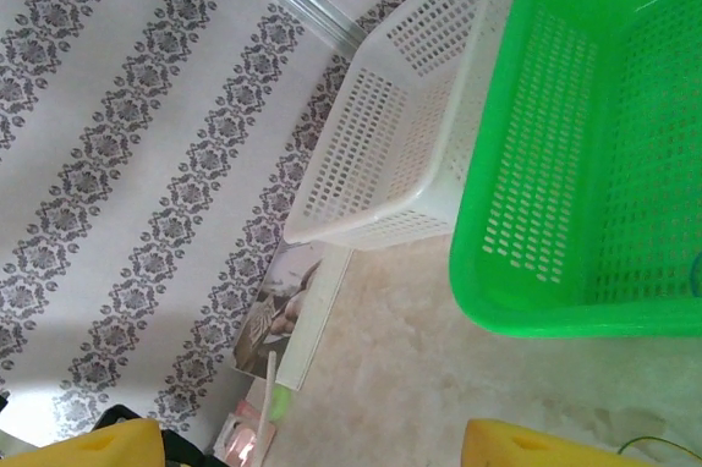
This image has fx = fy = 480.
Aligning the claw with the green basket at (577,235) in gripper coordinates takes 200 mm to the right and 65 mm down.
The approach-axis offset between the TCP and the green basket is 260 mm.
